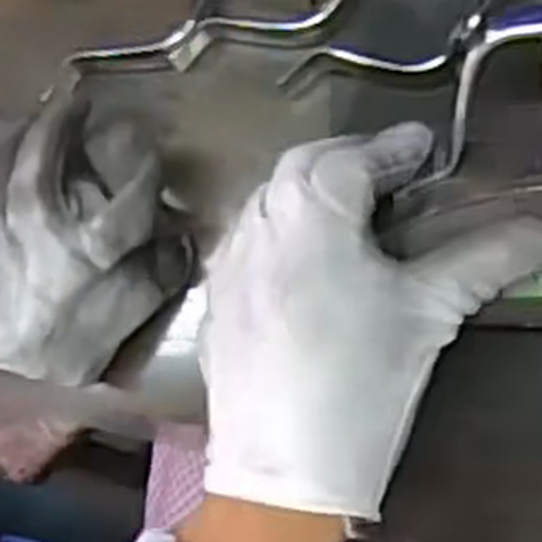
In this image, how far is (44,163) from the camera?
419 mm

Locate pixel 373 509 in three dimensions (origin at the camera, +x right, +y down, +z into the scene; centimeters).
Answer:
(3.2, 7.3, 36.2)

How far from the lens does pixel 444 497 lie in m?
0.434

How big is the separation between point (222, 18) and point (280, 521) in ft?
0.672

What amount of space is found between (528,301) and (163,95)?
0.172 m

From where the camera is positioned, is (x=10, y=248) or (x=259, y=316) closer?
(x=259, y=316)

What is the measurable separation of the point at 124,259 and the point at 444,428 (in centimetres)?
13.0

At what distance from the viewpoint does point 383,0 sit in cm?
45.9

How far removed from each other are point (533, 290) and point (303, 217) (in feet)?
0.263

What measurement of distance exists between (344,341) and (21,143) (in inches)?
5.96

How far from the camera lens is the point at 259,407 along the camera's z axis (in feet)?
1.204

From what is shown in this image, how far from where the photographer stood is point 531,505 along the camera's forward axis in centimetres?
42.9

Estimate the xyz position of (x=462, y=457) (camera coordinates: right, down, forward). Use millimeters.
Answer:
(70, 68, 426)

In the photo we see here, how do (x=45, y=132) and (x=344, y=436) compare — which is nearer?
(x=344, y=436)

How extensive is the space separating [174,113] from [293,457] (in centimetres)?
17.4

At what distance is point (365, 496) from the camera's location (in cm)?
35.9

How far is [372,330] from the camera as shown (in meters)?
0.361

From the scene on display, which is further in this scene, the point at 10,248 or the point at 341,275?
the point at 10,248

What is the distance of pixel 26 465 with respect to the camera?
0.912 meters

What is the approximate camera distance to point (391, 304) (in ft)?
1.199

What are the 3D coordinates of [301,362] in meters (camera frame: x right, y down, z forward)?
(0.009, 0.027, 0.355)
